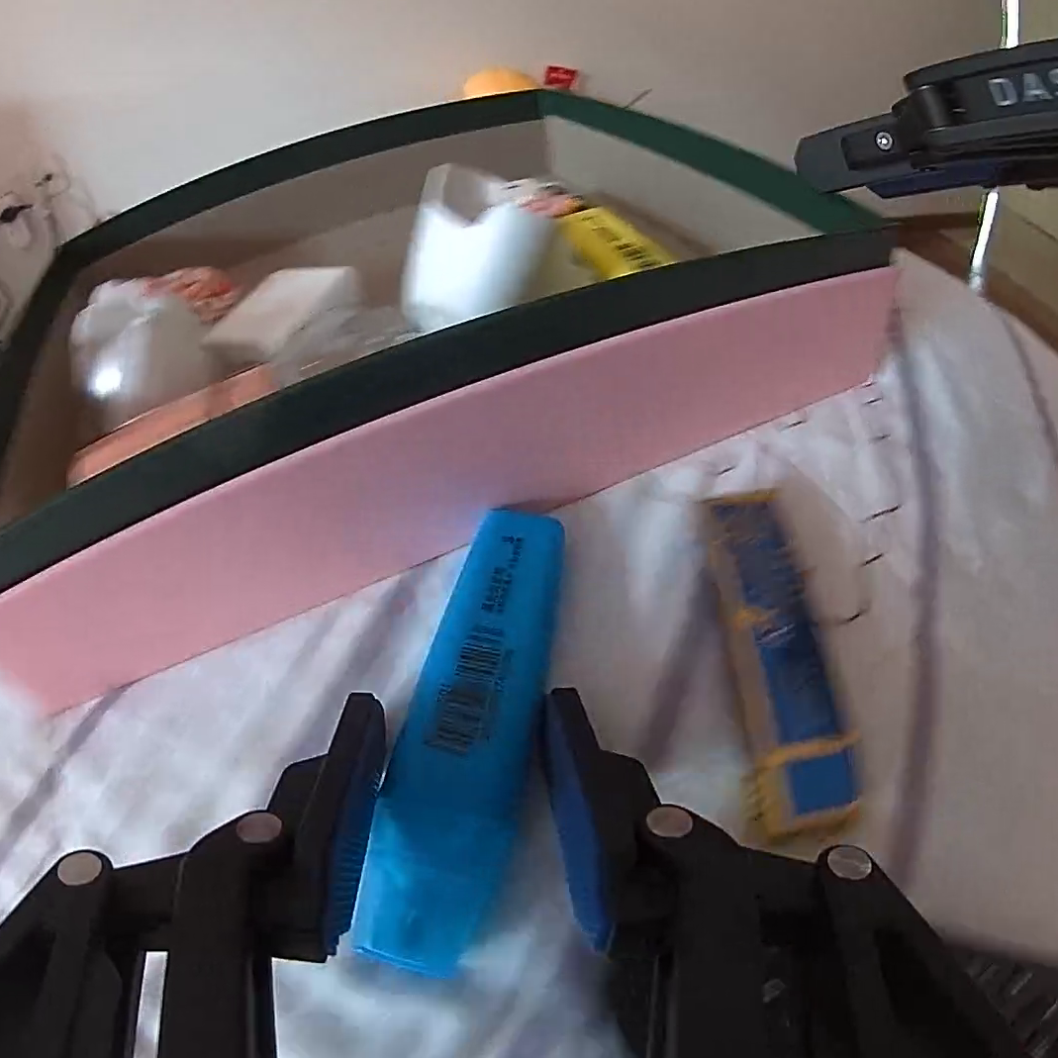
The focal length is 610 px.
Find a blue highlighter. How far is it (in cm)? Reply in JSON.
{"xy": [450, 802], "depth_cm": 9.6}
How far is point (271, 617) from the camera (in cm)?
14.4
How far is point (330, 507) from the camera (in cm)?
12.6
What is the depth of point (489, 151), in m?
0.288
